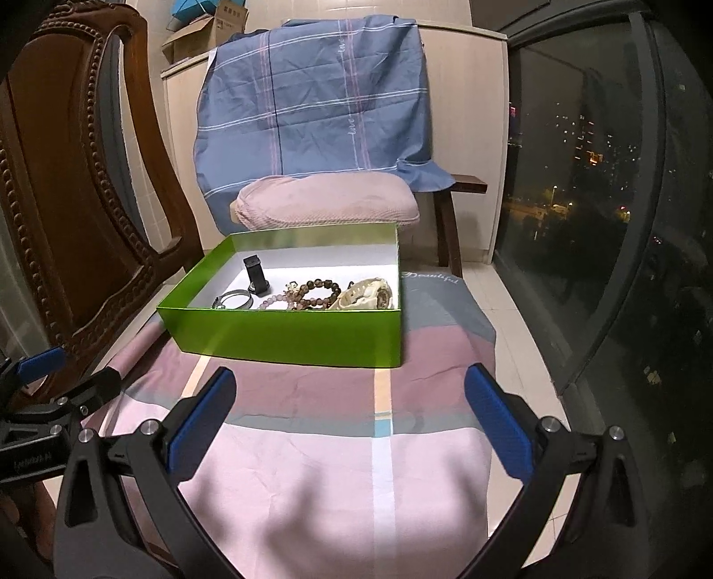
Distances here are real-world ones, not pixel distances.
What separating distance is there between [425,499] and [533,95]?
48.07 inches

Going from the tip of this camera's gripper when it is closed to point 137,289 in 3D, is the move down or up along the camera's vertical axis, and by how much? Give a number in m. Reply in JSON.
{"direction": "up", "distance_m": 0.037}

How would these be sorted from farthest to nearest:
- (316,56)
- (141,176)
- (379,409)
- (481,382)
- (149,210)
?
(149,210), (141,176), (316,56), (379,409), (481,382)

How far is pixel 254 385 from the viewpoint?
0.256 metres

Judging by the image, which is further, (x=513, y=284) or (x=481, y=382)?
(x=513, y=284)

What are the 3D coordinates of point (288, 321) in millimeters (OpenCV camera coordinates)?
(-56, 28, 239)

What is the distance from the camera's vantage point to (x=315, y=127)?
0.921 metres

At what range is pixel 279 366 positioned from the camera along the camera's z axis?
0.276 meters

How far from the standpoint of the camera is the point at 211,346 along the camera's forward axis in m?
0.281

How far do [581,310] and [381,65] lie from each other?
106.8cm

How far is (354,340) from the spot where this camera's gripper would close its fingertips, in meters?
0.113

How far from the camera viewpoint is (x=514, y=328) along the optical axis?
0.881 m

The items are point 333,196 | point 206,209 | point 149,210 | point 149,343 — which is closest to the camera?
point 149,343

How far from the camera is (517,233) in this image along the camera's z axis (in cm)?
100.6

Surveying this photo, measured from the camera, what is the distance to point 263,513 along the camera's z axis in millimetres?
147

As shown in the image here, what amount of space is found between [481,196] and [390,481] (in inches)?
46.47

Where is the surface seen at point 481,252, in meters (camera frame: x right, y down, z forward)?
(0.625, -0.182, 1.213)

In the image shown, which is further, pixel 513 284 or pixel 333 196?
pixel 513 284

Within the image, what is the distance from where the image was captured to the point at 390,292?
0.321 metres

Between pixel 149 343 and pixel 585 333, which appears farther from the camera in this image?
pixel 585 333

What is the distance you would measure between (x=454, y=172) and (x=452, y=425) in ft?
3.511

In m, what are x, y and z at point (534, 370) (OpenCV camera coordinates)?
(0.590, 0.262, 0.718)

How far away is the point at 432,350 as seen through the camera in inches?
10.55

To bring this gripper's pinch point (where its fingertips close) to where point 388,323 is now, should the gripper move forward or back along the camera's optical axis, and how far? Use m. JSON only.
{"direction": "forward", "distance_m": 0.097}

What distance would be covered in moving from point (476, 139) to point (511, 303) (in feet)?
2.273

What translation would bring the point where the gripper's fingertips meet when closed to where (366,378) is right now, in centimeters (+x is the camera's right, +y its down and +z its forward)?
(1.3, 4.8, 12.4)

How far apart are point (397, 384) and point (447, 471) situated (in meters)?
0.096
